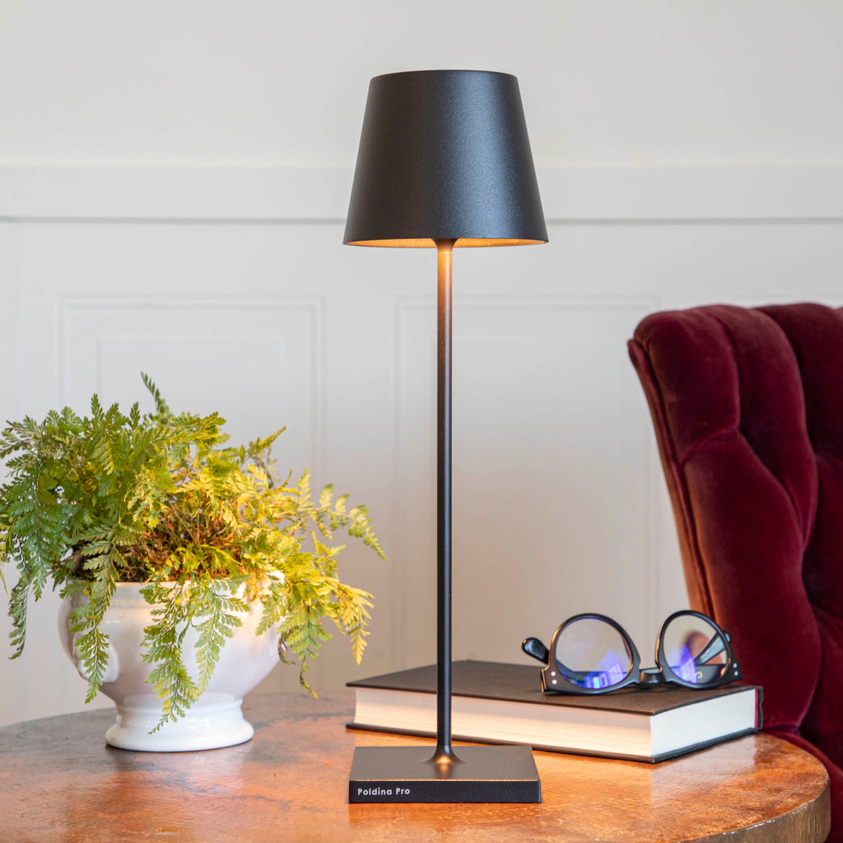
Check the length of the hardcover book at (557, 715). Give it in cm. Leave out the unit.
23.4

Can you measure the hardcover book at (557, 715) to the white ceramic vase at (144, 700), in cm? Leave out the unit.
23.5

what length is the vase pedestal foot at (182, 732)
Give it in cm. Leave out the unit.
8.3

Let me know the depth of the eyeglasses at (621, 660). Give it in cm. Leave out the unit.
97.2

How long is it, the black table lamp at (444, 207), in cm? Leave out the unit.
38.2

